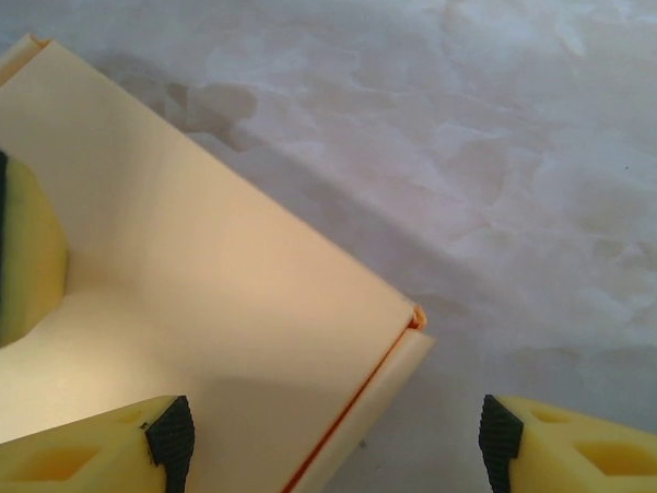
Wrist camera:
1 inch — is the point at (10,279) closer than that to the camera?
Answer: No
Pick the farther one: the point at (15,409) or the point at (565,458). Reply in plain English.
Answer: The point at (15,409) is the farther one.
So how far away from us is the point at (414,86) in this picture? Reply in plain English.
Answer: The depth is 7 inches.
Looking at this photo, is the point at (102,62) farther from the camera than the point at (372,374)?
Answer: Yes
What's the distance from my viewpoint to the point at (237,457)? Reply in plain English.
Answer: I'd say 4 inches.
